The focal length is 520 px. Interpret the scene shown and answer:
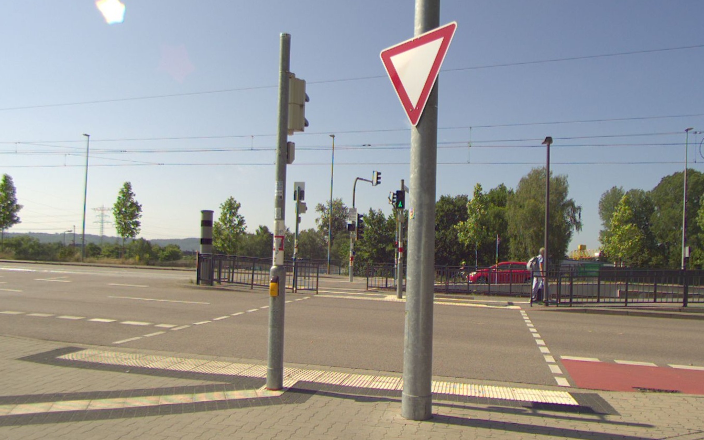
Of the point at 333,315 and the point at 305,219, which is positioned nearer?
the point at 305,219

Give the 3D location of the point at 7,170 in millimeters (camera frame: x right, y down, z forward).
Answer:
(-35151, -4838, 52654)

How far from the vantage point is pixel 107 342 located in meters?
7.08

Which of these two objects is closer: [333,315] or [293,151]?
[293,151]

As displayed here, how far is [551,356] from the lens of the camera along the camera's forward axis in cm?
739

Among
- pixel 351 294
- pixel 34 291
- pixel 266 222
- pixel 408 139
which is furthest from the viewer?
pixel 351 294

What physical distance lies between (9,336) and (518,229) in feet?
219

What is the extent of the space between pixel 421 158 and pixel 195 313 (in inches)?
281

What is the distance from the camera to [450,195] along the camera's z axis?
243 feet

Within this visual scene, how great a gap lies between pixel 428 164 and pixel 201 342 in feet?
14.9

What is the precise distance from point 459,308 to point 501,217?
2466 inches

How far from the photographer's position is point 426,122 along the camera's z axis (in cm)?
440

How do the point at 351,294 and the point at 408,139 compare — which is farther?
the point at 351,294

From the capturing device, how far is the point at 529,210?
66820 mm

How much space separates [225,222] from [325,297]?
124ft

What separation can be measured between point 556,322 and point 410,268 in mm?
7885

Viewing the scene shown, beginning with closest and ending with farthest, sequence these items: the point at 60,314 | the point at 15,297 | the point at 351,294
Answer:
the point at 60,314 → the point at 15,297 → the point at 351,294

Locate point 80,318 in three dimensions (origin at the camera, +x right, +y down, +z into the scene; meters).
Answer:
(-4.82, 1.68, 8.99)

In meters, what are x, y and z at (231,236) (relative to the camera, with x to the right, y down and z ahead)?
(-11.66, 1.55, 49.74)

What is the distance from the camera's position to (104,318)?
356 inches

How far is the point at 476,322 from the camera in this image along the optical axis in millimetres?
10358

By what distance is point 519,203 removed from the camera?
68712 mm

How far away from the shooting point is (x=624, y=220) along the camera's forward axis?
1669 inches
